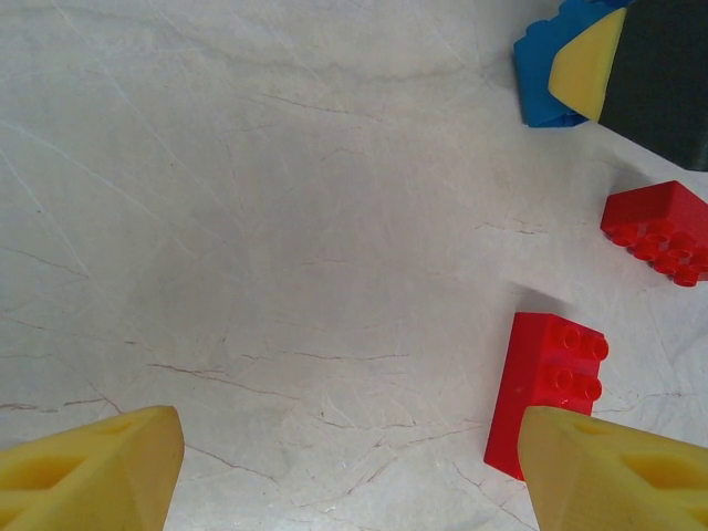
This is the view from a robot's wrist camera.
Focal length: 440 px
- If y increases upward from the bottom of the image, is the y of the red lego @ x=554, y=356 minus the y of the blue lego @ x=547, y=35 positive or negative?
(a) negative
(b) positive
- a
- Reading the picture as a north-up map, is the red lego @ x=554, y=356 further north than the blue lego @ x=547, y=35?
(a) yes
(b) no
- b
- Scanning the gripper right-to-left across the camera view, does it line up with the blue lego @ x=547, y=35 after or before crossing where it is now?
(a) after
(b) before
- b
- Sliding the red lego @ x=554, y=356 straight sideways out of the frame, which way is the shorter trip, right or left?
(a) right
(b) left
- a
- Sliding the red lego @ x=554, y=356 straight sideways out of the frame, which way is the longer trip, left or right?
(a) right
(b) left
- b
